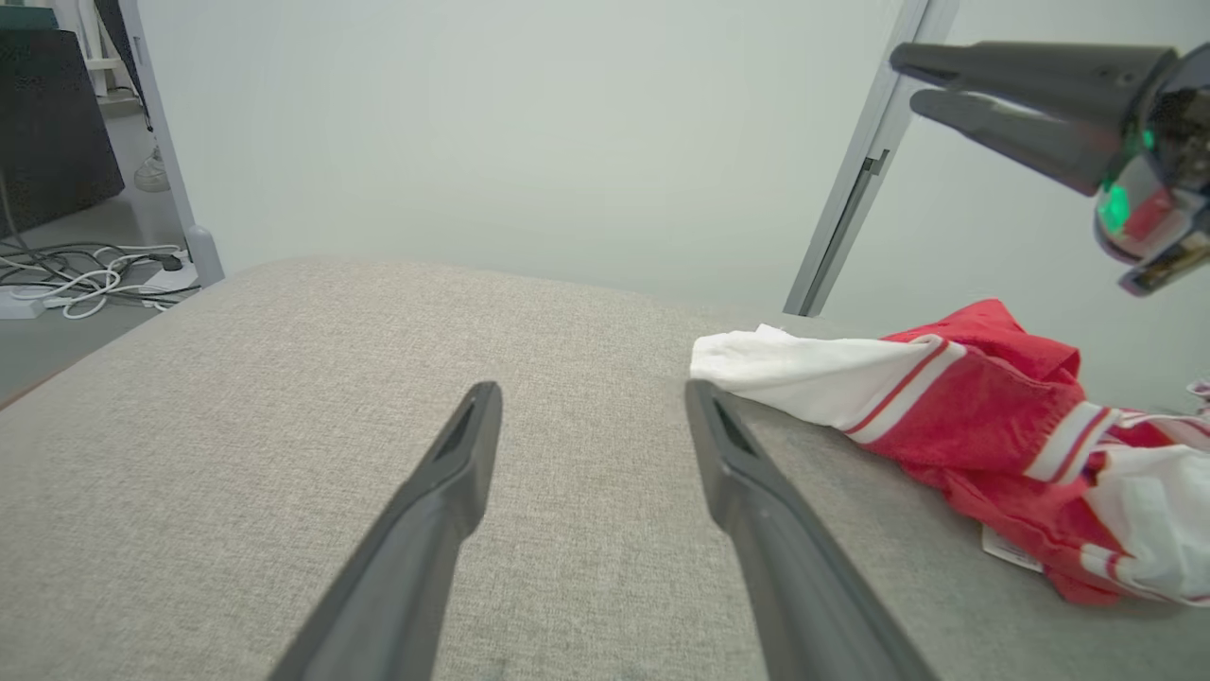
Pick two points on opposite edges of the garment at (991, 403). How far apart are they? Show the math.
True span ~ 9.6 cm
Opposite edges: (941, 492), (1031, 335)
Apparent span = sqrt((1031 - 941)**2 + (492 - 335)**2) = 181 px
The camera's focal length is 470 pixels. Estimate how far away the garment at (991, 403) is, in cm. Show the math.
Distance = focal length * true span / apparent span = 470 * 9.6 / 181 = 24.9 cm
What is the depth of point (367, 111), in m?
0.630
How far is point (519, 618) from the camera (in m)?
0.176
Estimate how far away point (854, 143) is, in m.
0.625
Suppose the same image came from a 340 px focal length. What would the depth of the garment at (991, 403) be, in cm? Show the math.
Distance = focal length * true span / apparent span = 340 * 9.6 / 181 = 18.0 cm
